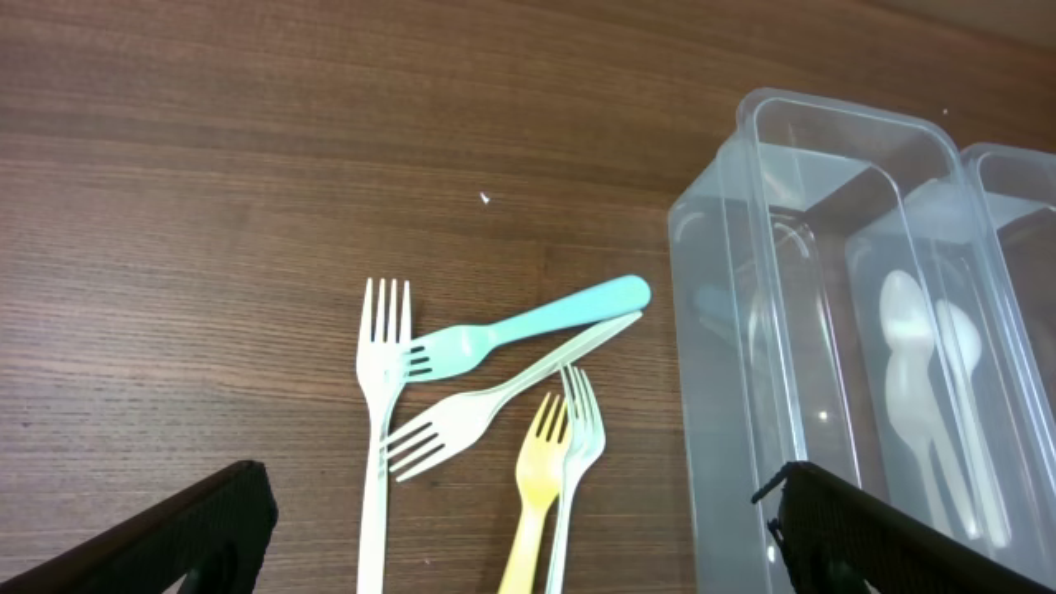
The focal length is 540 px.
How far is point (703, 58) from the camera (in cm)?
40.2
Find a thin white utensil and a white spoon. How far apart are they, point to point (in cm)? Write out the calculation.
Thin white utensil: at (446, 429), depth ≈ 27.0 cm
White spoon: at (914, 413), depth ≈ 31.1 cm
Difference across the image ≈ 26.9 cm
Depth difference = 31.1 − 27.0 = 4.1 cm
Total distance = √(difference across the image² + depth difference²) = √(26.9² + 4.1²) = 27.2 cm
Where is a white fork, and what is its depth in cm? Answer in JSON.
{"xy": [380, 362], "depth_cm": 27.3}
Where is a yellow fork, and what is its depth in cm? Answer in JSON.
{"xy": [545, 447], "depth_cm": 27.8}
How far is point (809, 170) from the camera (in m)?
0.315
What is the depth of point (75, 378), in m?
0.242
